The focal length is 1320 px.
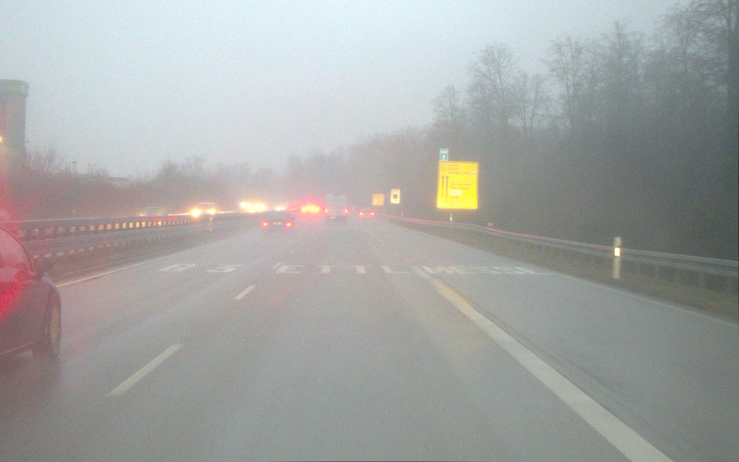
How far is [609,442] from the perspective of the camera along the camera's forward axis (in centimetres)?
856

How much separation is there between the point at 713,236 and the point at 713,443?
32.1m

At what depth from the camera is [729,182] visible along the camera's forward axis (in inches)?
2445

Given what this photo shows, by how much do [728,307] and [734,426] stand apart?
36.5ft

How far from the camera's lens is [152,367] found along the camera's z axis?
39.5 feet

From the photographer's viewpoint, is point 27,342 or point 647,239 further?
point 647,239

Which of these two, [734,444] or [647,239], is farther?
[647,239]

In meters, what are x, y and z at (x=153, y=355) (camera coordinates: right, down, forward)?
(-2.20, 1.32, 13.54)

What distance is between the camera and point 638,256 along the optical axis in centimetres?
2975

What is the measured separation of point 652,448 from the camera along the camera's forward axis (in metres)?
8.47

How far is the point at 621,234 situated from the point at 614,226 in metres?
0.28

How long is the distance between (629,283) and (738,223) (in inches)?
436

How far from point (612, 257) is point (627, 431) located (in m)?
21.4

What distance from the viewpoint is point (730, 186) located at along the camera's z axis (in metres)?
61.8

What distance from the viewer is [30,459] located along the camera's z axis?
25.5ft

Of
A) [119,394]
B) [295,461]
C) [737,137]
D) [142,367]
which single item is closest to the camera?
[295,461]

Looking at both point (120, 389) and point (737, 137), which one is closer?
point (120, 389)

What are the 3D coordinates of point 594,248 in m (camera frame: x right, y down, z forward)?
(5.14, 0.49, 29.90)

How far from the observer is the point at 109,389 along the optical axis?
36.1 feet

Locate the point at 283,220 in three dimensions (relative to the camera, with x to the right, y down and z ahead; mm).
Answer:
(-4370, -287, 68861)

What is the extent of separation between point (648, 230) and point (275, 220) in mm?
40678

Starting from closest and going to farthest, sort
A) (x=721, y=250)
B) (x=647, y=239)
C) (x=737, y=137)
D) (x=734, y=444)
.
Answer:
(x=734, y=444)
(x=647, y=239)
(x=721, y=250)
(x=737, y=137)

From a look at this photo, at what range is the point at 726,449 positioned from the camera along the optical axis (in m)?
8.52
